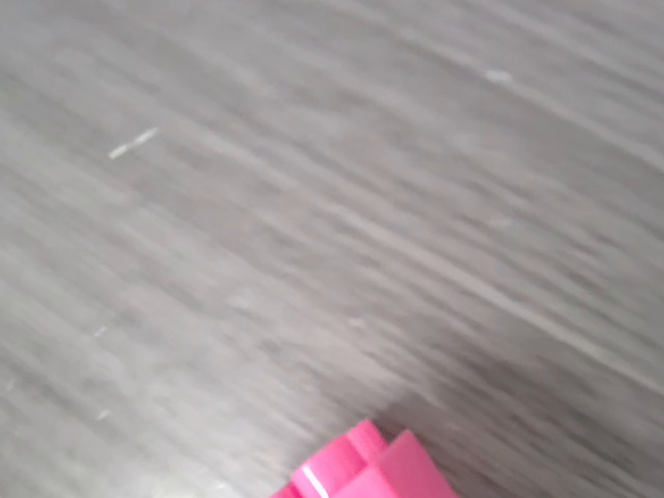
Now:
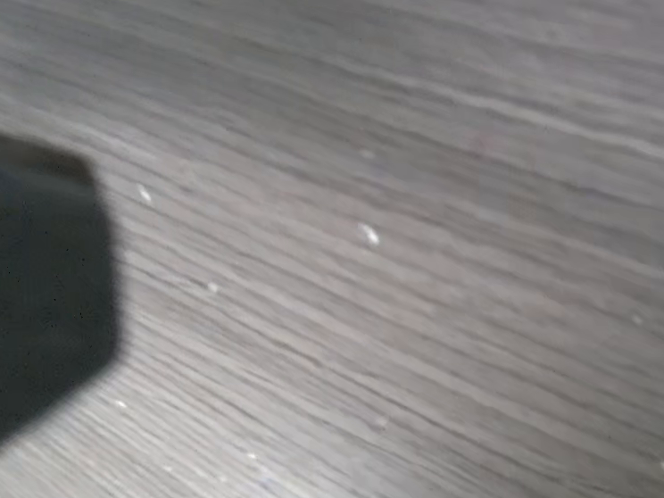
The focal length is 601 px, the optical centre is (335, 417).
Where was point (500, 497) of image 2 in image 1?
out of view
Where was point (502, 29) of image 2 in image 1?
out of view
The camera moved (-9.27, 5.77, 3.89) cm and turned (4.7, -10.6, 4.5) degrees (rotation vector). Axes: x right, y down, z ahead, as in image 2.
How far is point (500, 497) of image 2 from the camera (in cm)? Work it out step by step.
Match in image 1: out of view, so can't triangulate
Estimated depth ≈ 11.2 cm
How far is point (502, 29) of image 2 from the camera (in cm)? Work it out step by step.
Match in image 1: out of view, so can't triangulate
Estimated depth ≈ 10.6 cm
